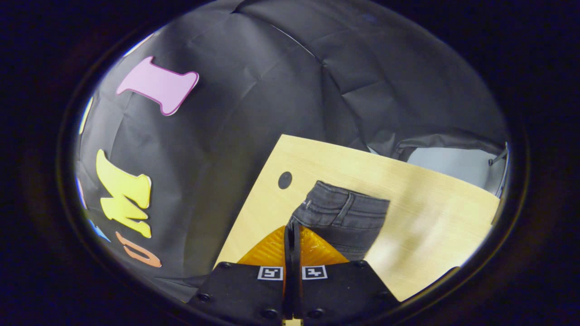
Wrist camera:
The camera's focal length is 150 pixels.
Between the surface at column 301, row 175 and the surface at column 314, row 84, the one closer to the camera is the surface at column 301, row 175.
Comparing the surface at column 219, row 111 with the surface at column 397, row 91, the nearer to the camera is the surface at column 219, row 111.
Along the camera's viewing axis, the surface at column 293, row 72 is 457 mm out.
